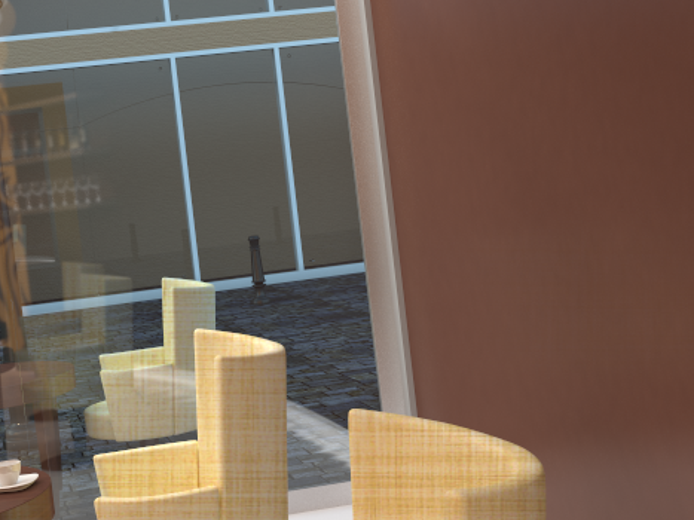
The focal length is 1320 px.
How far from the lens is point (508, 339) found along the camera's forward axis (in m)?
4.70

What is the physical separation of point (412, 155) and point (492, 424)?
1162mm

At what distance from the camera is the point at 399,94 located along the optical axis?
550cm

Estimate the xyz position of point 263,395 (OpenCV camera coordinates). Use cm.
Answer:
(-22, 36, 354)

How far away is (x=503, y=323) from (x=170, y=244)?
5.17ft

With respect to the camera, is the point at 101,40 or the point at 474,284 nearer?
the point at 474,284

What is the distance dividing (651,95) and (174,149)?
2.63 metres

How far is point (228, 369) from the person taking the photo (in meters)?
3.43

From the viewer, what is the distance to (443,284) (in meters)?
5.29

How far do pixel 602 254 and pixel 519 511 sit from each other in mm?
2063

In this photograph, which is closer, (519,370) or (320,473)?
(519,370)

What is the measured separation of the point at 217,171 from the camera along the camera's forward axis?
563 centimetres

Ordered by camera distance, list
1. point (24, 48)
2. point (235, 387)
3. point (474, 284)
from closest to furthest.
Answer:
point (235, 387), point (474, 284), point (24, 48)

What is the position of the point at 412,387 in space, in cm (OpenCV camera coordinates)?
(28, 55, 582)

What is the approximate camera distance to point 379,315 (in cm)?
584

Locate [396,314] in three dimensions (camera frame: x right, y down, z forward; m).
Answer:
(0.21, 0.24, 5.83)

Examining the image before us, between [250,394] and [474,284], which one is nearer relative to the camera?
[250,394]

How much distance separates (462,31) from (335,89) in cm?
113

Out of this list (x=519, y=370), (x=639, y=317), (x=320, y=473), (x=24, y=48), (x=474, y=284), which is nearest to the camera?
(x=639, y=317)

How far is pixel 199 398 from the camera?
13.4 ft

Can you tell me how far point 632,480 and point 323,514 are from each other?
2.09m

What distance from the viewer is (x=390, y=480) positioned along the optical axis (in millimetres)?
2446

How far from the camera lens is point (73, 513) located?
217 inches
